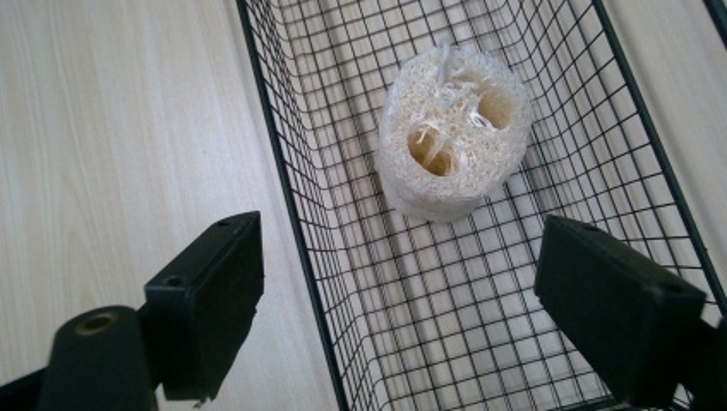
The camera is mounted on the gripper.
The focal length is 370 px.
Not the pixel distance, the real one: how far is the spot at pixel (x=724, y=146) from the spot at pixel (x=563, y=226)? Report lengths in centimetres. Tell me briefly.
=> Roughly 20.6cm.
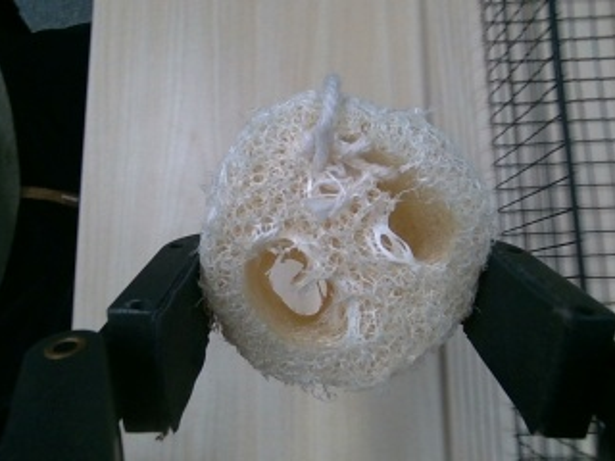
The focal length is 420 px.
Not the pixel distance, the real one: how far is the spot at pixel (x=233, y=283) from the spot at pixel (x=562, y=233)? Report lengths in centimetres. Tell me briefly.
=> Roughly 22.6cm.
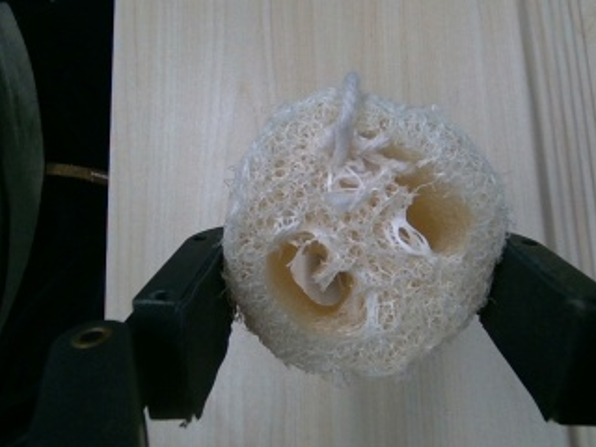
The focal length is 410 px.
Not the pixel distance, the real one: how far is the spot at pixel (x=2, y=131) from the spot at pixel (x=339, y=181)? Report lengths in centimetres. Tell me briefly.
=> Roughly 31.7cm.
